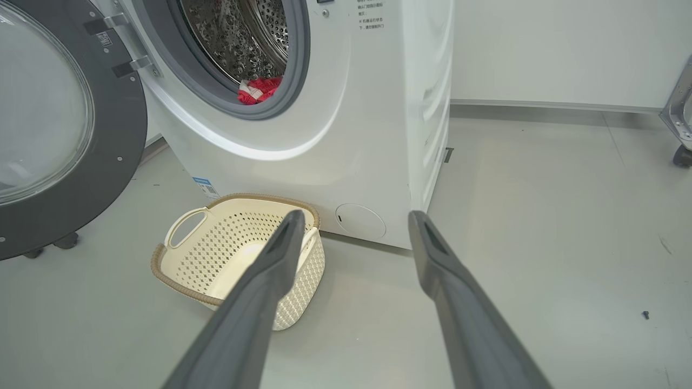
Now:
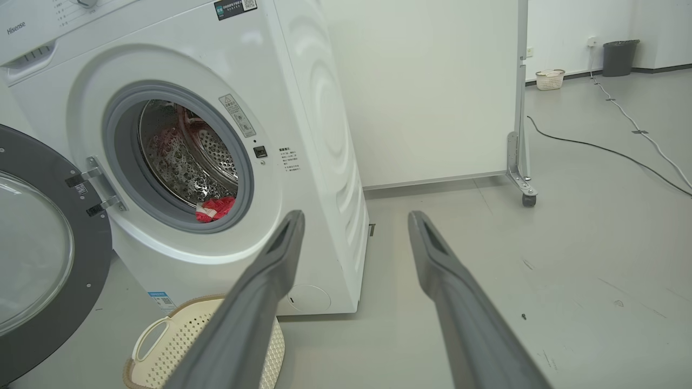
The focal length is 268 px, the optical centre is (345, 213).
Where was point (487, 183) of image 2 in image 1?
[620, 123]
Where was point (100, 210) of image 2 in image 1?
[130, 72]
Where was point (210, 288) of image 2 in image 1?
[253, 185]
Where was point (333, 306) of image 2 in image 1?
[386, 237]
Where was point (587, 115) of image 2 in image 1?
out of view
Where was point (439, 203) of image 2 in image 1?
[545, 139]
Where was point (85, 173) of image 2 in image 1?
[109, 18]
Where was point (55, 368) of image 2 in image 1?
[111, 235]
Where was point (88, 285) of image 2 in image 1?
[119, 158]
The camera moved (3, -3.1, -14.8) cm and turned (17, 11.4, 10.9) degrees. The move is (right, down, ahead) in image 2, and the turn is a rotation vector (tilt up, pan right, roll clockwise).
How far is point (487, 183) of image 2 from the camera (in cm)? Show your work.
Same point in image 1: (620, 123)
Lens distortion: too large to triangulate
Depth ≈ 117.0 cm
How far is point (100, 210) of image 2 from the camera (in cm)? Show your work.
Same point in image 1: (130, 72)
Lens distortion: small
With the camera's turn undone = (130, 72) rotated by (-17, -11.4, -10.9) degrees = (33, 195)
Parallax in x = 33 - 100 = -67 px
Pixels from centre = 33 - 345 = -312 px
Depth = (focal length × move right - pixels from centre × move ahead) / parallax = (268 × 3 - (-312) × (-14.8)) / (-67) = (804 - 4617.6) / (-67) = -3813.6 / (-67) = 56.9 cm
